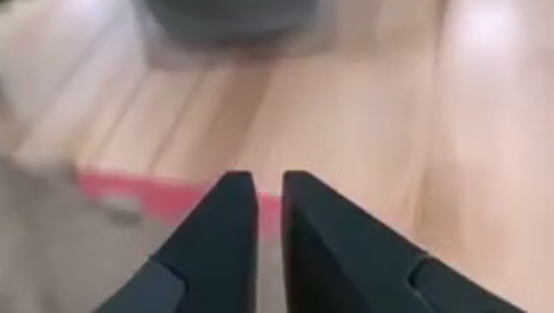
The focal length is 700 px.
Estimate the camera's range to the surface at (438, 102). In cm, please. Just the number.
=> 48.2
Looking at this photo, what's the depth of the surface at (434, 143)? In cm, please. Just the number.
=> 45.0
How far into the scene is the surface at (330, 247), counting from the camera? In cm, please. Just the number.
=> 8.0
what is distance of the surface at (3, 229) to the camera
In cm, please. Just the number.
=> 19.4
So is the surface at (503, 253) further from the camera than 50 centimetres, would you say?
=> no
